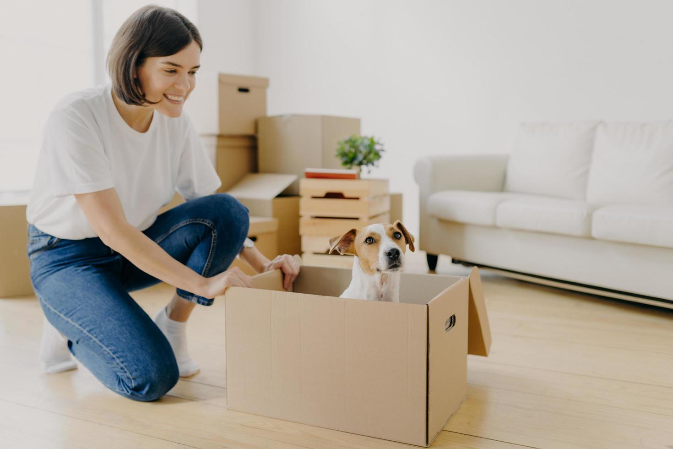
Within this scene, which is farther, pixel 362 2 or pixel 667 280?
pixel 362 2

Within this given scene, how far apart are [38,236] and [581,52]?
3.20m

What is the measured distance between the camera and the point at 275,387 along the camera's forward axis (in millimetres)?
1377

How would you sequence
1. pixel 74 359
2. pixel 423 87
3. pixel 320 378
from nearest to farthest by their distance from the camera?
pixel 320 378 → pixel 74 359 → pixel 423 87

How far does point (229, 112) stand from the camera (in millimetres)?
3539

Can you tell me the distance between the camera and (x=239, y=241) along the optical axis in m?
1.69

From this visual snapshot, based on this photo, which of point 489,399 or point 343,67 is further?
point 343,67

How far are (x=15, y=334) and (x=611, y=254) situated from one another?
2.27 metres

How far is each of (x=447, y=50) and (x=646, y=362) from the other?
283 centimetres

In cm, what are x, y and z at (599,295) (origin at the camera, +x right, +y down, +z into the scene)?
(118, 32, 266)

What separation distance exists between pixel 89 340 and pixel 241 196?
6.25 feet

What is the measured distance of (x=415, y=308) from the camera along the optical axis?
47.1 inches

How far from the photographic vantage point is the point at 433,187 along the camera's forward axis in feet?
10.3

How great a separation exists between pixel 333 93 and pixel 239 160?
1310mm

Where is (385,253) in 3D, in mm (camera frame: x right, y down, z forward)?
(116, 69, 1401)

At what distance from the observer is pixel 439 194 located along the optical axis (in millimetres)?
3078

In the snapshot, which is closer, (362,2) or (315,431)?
(315,431)

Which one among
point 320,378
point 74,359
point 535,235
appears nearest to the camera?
point 320,378

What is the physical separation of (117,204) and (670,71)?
310cm

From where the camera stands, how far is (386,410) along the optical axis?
1.26 m

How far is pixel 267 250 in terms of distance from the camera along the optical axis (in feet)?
10.2

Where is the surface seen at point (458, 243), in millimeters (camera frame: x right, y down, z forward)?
(614, 98, 3002)

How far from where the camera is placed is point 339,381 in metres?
1.30
